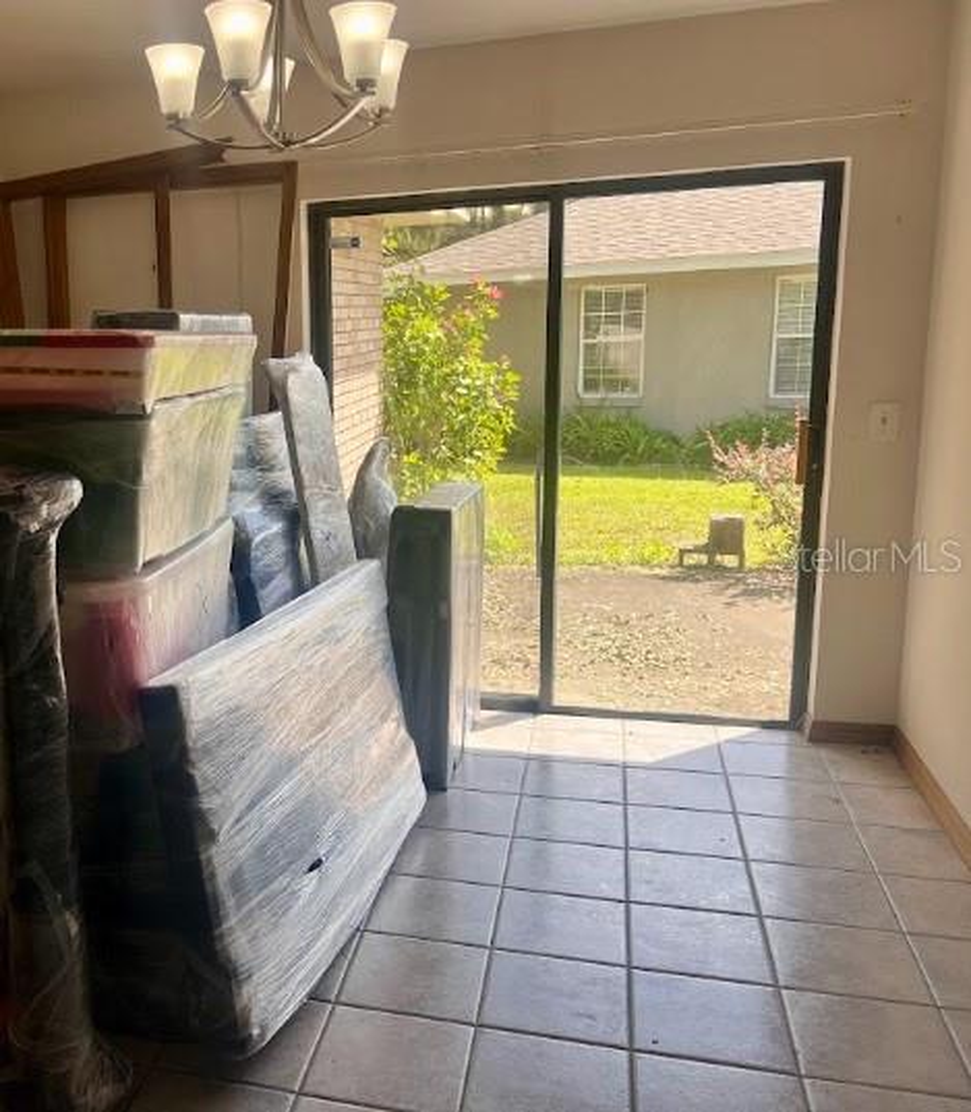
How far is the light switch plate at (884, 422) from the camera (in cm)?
306.8
